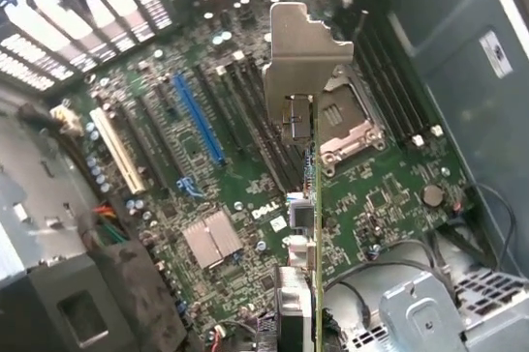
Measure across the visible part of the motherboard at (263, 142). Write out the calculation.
Physical size ≈ 30.9 cm
Endpoints: (118, 212), (412, 71)
Size in the image = √((412 - 118)² + (212 - 71)²) = 326 px
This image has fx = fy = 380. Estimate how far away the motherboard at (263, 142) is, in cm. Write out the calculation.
Distance = focal length · physical size / size in the image = 380 · 30.9 / 326 = 36.0 cm
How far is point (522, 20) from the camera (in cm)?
22.2
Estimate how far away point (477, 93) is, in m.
0.301
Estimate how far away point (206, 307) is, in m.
0.370
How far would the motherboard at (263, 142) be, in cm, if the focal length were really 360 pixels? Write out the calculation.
Distance = focal length · physical size / size in the image = 360 · 30.9 / 326 = 34.1 cm
